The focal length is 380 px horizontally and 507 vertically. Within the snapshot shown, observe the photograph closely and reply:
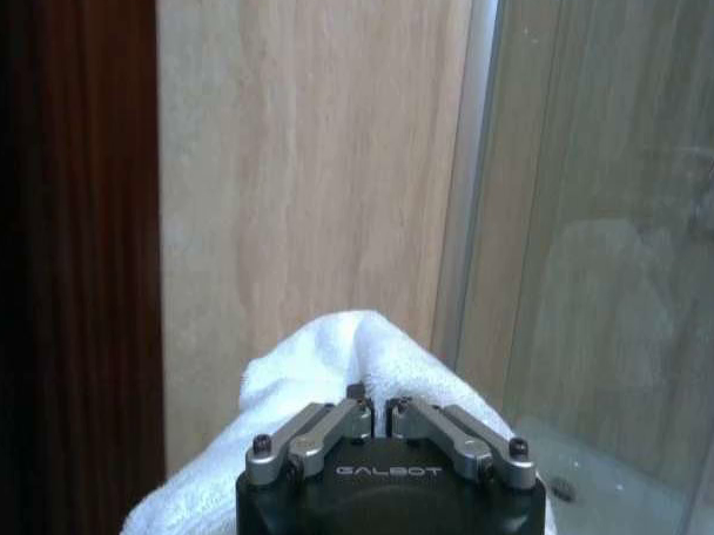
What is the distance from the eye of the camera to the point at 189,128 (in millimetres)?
301

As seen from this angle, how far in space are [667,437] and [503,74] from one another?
447mm

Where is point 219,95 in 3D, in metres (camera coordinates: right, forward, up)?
(-0.115, 0.314, 0.107)

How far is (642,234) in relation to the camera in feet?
1.701

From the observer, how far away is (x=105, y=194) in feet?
0.817

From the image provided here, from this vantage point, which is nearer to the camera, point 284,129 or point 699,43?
point 284,129

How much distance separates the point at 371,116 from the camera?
45.1 cm

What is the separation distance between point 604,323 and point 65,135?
0.642 meters

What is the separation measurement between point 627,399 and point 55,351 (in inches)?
26.09

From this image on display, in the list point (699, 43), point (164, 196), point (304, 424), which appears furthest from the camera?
point (699, 43)

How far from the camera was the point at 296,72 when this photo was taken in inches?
14.38

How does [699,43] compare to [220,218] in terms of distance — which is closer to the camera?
[220,218]

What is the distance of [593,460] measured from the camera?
0.573 metres

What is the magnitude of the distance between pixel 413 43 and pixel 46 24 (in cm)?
38.5

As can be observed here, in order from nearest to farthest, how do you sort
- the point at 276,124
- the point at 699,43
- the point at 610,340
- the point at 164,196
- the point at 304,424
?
the point at 304,424, the point at 164,196, the point at 276,124, the point at 699,43, the point at 610,340

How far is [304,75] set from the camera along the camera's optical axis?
373 millimetres

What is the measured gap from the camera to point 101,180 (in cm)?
24.6

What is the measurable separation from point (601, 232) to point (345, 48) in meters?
0.412

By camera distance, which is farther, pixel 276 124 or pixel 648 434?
pixel 648 434

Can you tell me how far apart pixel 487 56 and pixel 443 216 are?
0.193 metres

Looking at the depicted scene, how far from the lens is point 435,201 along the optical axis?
58.6 cm

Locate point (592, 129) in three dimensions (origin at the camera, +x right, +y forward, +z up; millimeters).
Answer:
(333, 540, 147)

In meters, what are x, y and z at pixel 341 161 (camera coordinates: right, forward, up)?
(-0.019, 0.428, 0.089)
